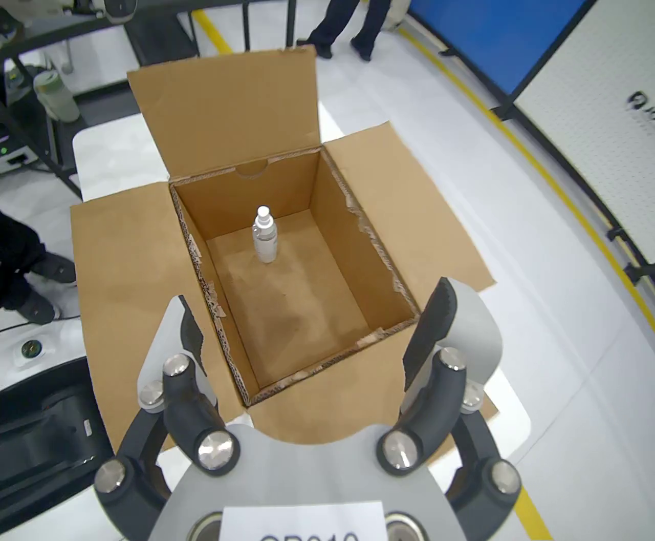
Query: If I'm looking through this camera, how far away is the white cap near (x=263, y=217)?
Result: around 35.3 cm
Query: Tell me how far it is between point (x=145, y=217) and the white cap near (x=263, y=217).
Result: around 14.4 cm
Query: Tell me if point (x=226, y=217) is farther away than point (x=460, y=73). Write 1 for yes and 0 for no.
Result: 0
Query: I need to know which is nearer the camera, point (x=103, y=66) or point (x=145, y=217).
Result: point (x=145, y=217)
